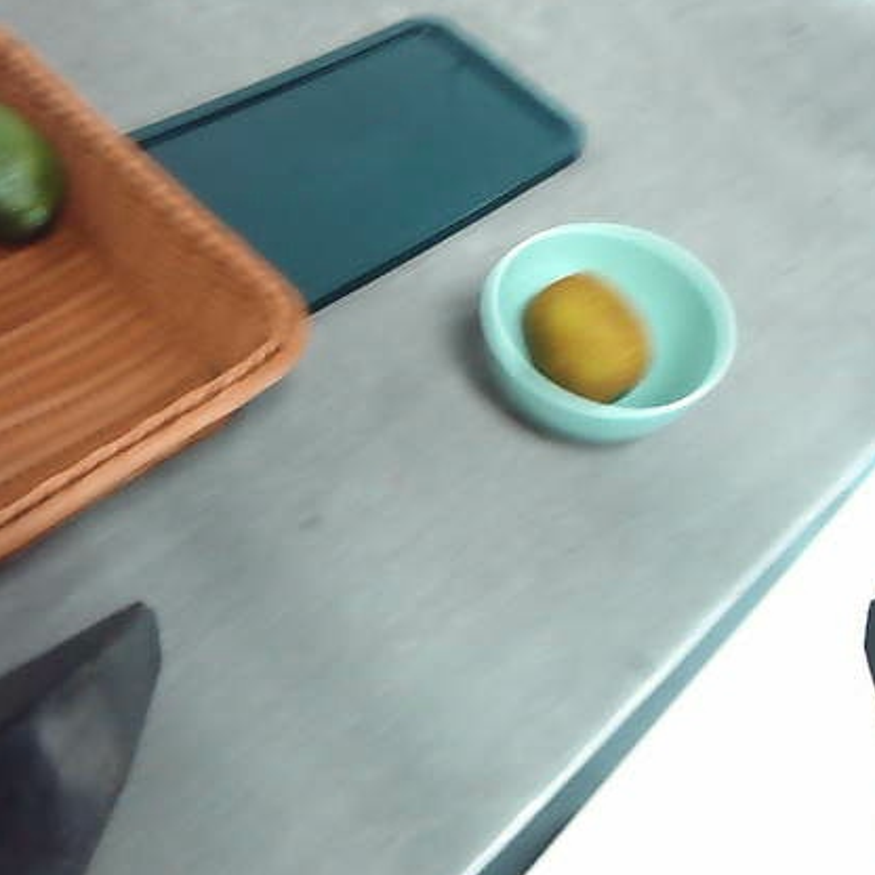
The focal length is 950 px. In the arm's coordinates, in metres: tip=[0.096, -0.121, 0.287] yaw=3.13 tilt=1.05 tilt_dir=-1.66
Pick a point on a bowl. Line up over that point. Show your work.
Bowl: at (676, 270)
Going straight down, the gripper lands: below the picture
Gap right in the picture ≈ 0.112 m
Gap up in the picture ≈ 0.308 m
Picture right, in the arm's axes = (cos(yaw), sin(yaw)) = (cos(3.13), sin(3.13)) = (-1.000, 0.012)
Picture up, in the arm's axes = (-sin(yaw), cos(yaw)) = (-0.012, -1.000)
Move = gap right × picture right + gap up × picture up = 0.112 × (-1.000, 0.012) + 0.308 × (-0.012, -1.000) = (-0.116, -0.307) m
New position = tip + move = (0.096, -0.121) + (-0.116, -0.307) = (-0.020, -0.428) m
Distance to move = √((-0.116)² + (-0.307)²) = 0.328 m
Lined up before moving (within 0.02 m)? 0.328 ≥ 0.02, so no
